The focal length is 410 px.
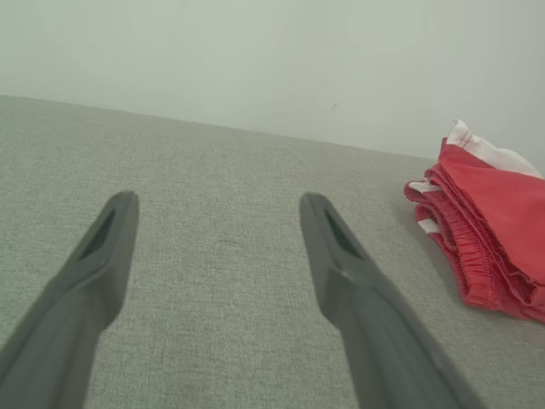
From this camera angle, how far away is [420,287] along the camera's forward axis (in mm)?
309

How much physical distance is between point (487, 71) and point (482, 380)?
0.62m

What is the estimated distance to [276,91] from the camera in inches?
26.81

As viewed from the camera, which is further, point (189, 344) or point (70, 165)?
point (70, 165)

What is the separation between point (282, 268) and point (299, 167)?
0.536 feet

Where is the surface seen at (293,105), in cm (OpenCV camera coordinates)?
(3.5, -17.0, 70.1)

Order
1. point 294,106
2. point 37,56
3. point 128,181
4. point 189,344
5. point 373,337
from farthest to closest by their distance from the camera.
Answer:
1. point 294,106
2. point 37,56
3. point 128,181
4. point 189,344
5. point 373,337

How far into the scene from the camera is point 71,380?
64 mm

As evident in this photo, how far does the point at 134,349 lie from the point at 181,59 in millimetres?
524

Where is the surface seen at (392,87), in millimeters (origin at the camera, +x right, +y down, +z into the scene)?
(200, -199, 717)

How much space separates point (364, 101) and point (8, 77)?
0.59 m

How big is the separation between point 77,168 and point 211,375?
21.2 centimetres

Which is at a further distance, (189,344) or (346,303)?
(189,344)

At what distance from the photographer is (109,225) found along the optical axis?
91 mm

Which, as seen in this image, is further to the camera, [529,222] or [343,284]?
[529,222]

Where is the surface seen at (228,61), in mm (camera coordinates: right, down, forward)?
(-71, -232, 641)

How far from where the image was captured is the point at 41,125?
379 millimetres

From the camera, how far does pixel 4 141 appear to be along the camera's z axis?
0.34 metres

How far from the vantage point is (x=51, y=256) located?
9.38 inches

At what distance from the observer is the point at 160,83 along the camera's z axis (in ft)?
2.09

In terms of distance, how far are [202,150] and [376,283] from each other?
0.34 metres

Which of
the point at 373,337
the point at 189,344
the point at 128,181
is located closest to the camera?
the point at 373,337

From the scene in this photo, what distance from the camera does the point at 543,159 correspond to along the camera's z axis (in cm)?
84.6
